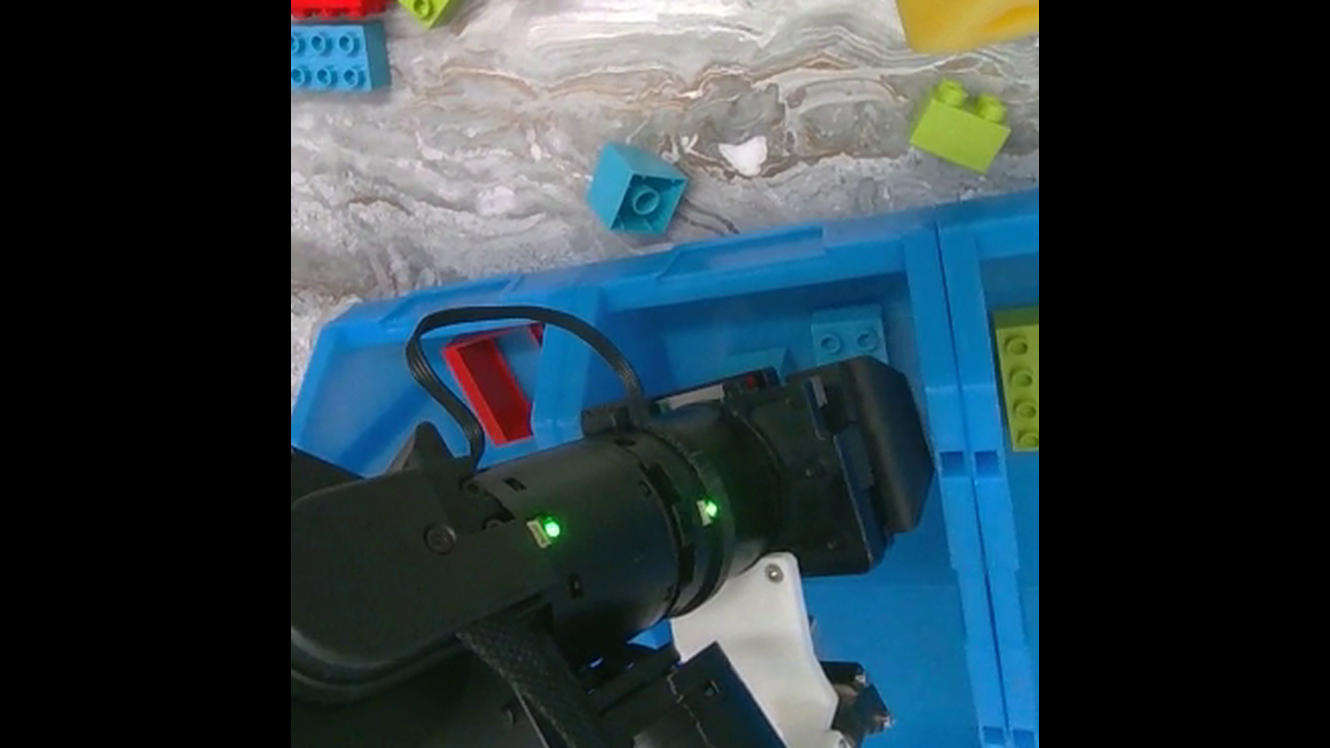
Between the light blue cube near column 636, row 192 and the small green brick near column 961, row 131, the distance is 13.8 centimetres.
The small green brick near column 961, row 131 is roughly 3.4 centimetres across.
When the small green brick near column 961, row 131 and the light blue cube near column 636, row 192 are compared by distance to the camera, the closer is the small green brick.
